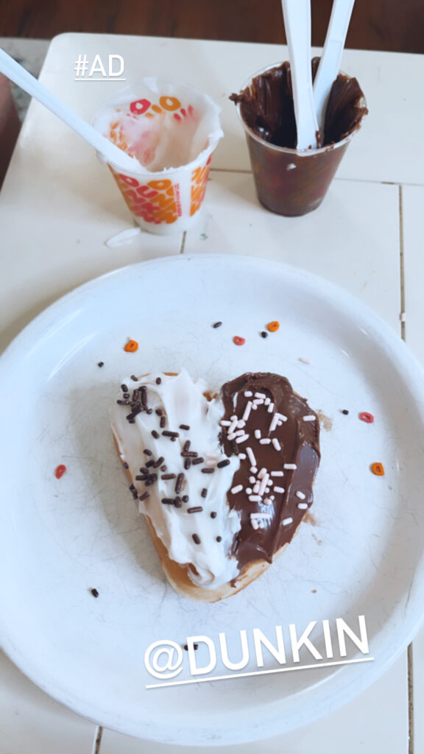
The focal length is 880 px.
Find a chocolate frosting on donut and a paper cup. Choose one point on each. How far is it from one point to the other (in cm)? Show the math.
Chocolate frosting on donut: pixel (271, 460), depth ~ 35.5 cm
Paper cup: pixel (163, 151), depth ~ 42.2 cm
Gap across the image ~ 14.9 cm
Depth gap = 42.2 - 35.5 = 6.7 cm
Straight-line distance = sqrt(gap across the image**2 + depth gap**2) = sqrt(14.9**2 + 6.7**2) = 16.3 cm
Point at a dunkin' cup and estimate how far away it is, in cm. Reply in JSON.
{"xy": [278, 138], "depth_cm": 42.2}
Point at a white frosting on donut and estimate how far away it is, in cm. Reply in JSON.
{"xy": [216, 484], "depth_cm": 35.0}
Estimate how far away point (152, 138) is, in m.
0.419
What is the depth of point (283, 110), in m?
0.417
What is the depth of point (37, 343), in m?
0.390
